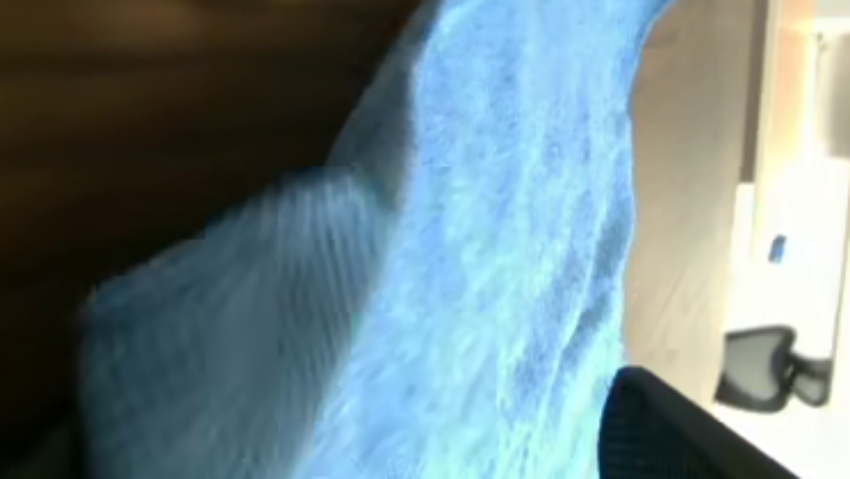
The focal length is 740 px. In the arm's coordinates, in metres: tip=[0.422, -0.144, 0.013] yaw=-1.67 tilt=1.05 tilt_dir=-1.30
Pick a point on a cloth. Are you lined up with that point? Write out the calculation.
Cloth: at (488, 254)
Going straight down, the gripper lands at: (269, 378)
Gap right in the picture ≈ 0.103 m
Gap up in the picture ≈ -0.010 m (measured in the arm's xy plane; from this camera angle, the point appears above the landing spot)
Picture right, in the arm's axes = (cos(yaw), sin(yaw)) = (cos(-1.67), sin(-1.67)) = (-0.099, -0.995)
Picture up, in the arm's axes = (-sin(yaw), cos(yaw)) = (0.995, -0.099)
Move = gap right × picture right + gap up × picture up = 0.103 × (-0.099, -0.995) + (-0.010) × (0.995, -0.099) = (-0.020, -0.101) m
Goal = tip + move = (0.422, -0.144) + (-0.020, -0.101) = (0.402, -0.245) m
Distance to move = √((-0.020)² + (-0.101)²) = 0.103 m
Lined up (within 0.02 m)? 0.103 ≥ 0.02, so no
